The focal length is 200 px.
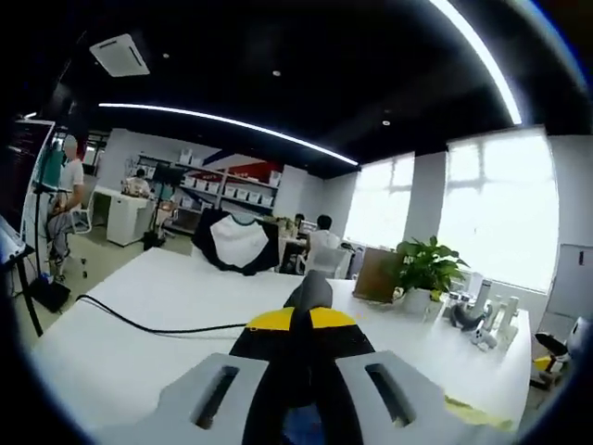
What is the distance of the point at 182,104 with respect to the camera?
281.8 centimetres

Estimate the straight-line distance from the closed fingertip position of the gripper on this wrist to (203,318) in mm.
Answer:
419

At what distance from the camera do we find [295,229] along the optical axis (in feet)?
11.106

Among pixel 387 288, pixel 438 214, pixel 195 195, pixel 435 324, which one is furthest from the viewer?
pixel 195 195

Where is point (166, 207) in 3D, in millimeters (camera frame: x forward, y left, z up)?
(3325, 2852, 265)

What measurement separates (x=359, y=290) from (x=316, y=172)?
499.1cm

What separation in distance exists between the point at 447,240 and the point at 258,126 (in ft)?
11.797

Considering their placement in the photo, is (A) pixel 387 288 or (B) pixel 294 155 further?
(B) pixel 294 155

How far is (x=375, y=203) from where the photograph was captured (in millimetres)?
3656

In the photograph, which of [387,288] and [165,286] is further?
[387,288]

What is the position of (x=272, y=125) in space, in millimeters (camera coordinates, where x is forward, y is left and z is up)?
(3469, 596, 1843)

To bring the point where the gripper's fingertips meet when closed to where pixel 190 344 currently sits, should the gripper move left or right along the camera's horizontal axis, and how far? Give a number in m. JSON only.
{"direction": "left", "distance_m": 0.226}

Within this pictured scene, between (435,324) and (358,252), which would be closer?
(435,324)

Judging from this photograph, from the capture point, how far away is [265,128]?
331.5 cm

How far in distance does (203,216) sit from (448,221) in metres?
2.718

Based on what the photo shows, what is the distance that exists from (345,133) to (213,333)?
3.439 metres

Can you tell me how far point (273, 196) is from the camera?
16.909 feet

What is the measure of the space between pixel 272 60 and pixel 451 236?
10.165 ft

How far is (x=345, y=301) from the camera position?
793 millimetres

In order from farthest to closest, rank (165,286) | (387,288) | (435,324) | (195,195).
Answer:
(195,195), (387,288), (435,324), (165,286)

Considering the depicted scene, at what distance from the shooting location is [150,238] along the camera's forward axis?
266.3 cm

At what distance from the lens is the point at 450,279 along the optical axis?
2.173ft

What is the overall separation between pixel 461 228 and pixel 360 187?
261.6 cm

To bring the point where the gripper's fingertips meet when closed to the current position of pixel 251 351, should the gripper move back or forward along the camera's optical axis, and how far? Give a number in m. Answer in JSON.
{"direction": "back", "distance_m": 0.060}

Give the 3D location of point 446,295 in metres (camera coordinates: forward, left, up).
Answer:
(0.663, -0.651, -0.343)

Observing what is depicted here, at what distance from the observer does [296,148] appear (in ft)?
15.005

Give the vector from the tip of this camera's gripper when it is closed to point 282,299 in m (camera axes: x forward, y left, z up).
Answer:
(0.550, 0.076, -0.244)
